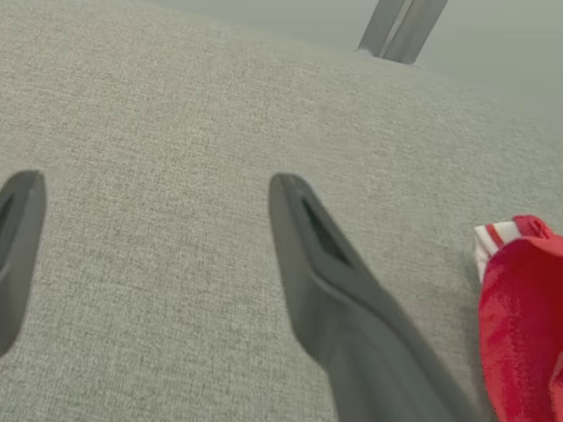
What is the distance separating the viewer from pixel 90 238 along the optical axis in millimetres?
232

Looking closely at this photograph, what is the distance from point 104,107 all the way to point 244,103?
0.292 feet

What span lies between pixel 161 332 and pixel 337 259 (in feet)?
0.462

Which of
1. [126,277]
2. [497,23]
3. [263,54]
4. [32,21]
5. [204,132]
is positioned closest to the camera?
[126,277]

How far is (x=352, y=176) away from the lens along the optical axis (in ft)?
1.053

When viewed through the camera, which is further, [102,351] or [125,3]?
[125,3]

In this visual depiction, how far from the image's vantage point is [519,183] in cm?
36.6

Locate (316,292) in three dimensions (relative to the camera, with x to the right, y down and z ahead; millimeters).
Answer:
(5, 12, 85)

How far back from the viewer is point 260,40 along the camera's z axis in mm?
431

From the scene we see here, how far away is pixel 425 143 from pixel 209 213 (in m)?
0.166

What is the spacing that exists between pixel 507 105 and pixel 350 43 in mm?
355

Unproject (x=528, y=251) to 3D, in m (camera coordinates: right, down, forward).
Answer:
(0.094, 0.015, 0.248)

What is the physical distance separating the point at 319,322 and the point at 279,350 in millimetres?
147

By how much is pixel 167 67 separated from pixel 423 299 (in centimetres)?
20.0

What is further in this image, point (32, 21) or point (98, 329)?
point (32, 21)

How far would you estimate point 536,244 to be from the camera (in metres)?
0.246

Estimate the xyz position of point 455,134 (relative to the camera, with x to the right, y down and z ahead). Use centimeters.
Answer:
(10.9, -5.1, 39.3)

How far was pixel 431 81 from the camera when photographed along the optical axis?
463mm

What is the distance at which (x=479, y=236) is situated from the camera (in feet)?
0.934

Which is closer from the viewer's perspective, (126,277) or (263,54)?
(126,277)

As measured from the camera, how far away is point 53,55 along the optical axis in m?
0.322

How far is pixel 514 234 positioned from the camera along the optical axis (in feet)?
0.894

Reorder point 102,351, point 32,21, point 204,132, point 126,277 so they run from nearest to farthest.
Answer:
1. point 102,351
2. point 126,277
3. point 204,132
4. point 32,21
